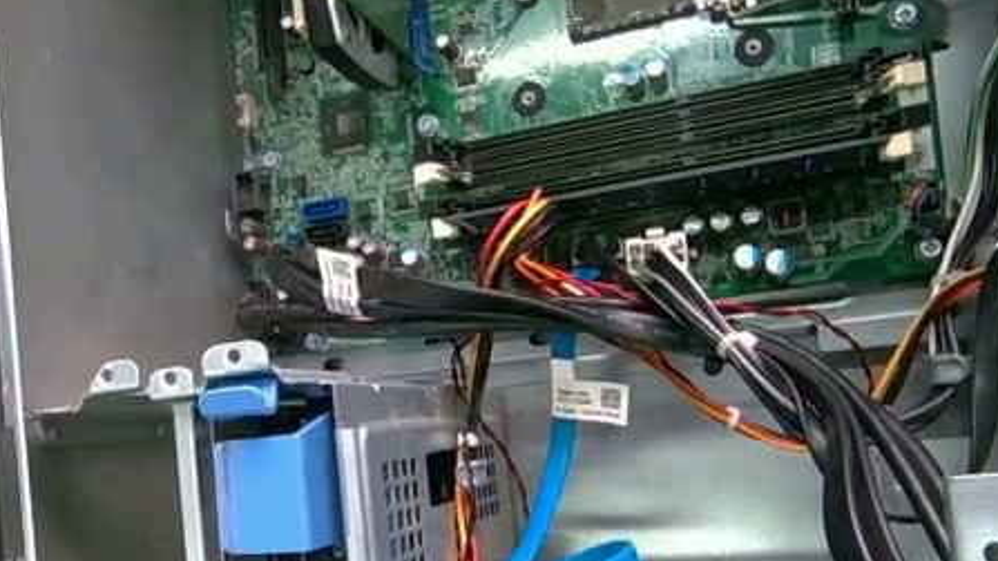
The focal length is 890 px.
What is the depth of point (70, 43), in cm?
27.0
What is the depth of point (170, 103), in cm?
32.2
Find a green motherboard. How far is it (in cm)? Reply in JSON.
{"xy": [552, 30], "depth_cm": 31.1}
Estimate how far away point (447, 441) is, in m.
0.271
